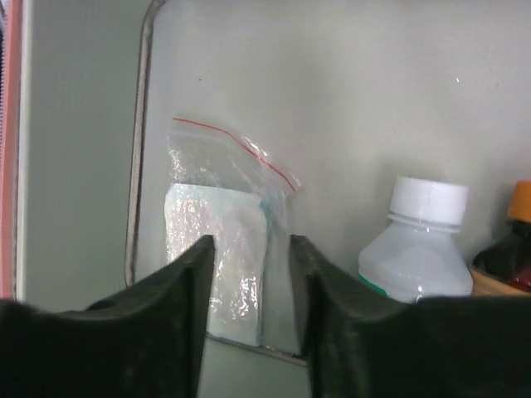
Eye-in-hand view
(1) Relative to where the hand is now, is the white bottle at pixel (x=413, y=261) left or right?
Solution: Right
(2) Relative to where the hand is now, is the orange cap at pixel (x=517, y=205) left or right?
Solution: Right
